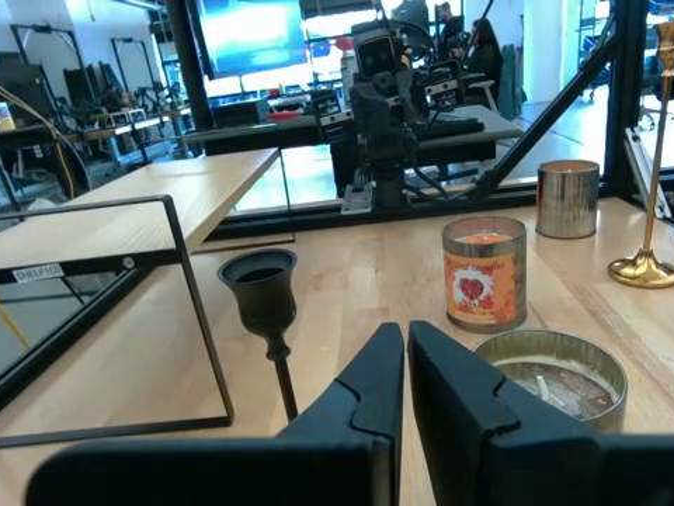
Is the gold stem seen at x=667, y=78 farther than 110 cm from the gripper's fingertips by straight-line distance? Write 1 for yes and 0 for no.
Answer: 0
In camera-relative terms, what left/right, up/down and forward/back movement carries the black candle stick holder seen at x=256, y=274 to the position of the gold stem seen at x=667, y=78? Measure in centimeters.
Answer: right: 32.3, up: 16.9, forward: 21.0
